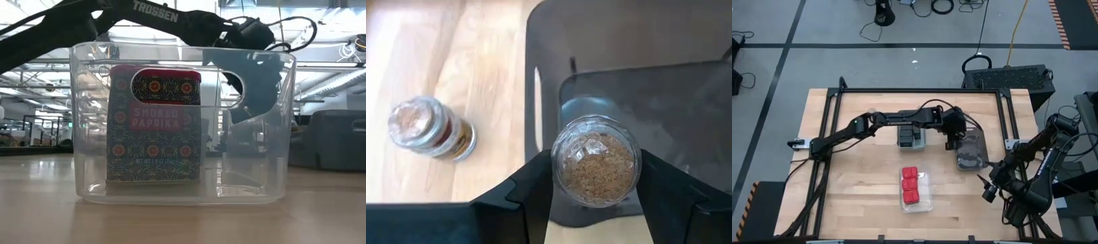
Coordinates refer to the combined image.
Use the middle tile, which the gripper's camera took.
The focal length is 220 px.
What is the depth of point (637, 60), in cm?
20.6
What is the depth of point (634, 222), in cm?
16.9
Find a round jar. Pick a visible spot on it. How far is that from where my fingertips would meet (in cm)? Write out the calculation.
Where the fingertips would meet: at (594, 162), depth ≈ 11.0 cm
Round jar: at (596, 159), depth ≈ 8.7 cm
Forward = object depth - fingertip depth = 8.7 - 11.0 = -2.3 cm
Right of the fingertips ≈ -0.1 cm
Down from the fingertips ≈ -0.5 cm
Total distance = sqrt(forward^2 + right^2 + down^2) = sqrt((-2.3)^2 + (-0.1)^2 + (-0.5)^2) = 2.4 cm
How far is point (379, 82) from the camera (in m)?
0.231
